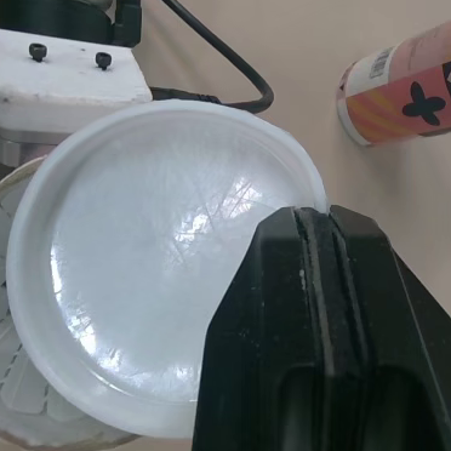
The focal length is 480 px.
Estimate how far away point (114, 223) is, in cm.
10.5
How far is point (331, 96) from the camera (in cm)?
35.2
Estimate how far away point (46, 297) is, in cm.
10.1
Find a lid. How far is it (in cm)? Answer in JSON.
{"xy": [150, 260], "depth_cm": 10.8}
